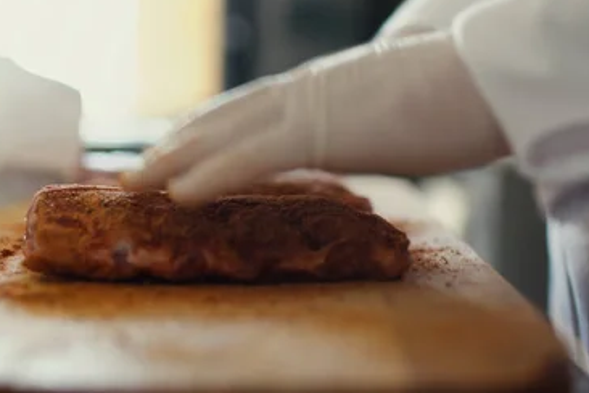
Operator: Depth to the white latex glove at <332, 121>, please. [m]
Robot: approximately 0.735 m
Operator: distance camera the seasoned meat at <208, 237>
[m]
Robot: approximately 0.730 m
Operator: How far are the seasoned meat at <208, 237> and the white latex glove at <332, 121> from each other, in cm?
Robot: approximately 9.1 cm
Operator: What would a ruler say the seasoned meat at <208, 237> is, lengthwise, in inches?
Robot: approximately 8.1 in
